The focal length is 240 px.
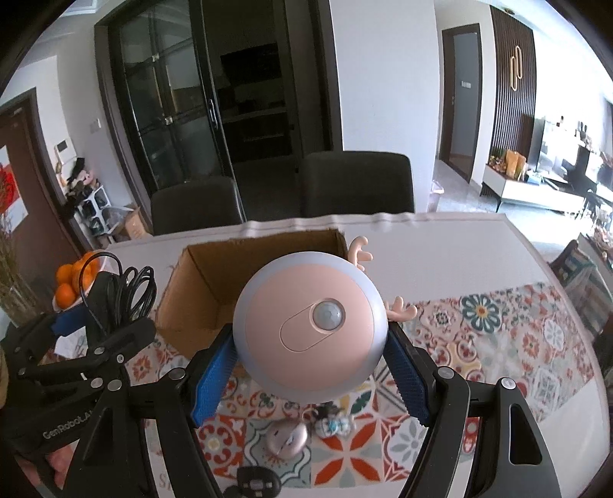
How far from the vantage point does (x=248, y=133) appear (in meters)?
2.847

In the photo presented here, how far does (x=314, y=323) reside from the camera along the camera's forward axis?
0.289ft

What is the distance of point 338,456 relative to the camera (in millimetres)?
226

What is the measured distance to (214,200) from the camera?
65.2 cm

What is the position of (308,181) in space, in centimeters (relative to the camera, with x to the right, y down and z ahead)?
(-0.5, -26.8, 73.9)

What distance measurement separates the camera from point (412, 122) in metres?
1.102

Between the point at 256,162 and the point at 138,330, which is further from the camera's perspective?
the point at 256,162

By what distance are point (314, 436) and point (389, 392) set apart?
4.72 inches

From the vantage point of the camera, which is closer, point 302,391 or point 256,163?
point 302,391

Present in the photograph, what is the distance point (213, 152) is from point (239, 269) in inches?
53.24

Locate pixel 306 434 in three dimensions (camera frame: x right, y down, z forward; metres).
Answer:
(-0.005, 0.211, 0.237)

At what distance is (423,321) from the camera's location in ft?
1.179

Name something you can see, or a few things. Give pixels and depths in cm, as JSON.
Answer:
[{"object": "patterned cloth", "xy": [498, 344], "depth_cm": 29.5}, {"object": "small pinkish gadget", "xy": [286, 435], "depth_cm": 23.2}]

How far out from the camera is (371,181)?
0.712 metres

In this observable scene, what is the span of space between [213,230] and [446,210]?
80.78 inches

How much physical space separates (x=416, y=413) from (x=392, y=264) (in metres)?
0.428

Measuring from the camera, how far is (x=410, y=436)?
23.0cm

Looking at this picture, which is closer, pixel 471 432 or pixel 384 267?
pixel 471 432
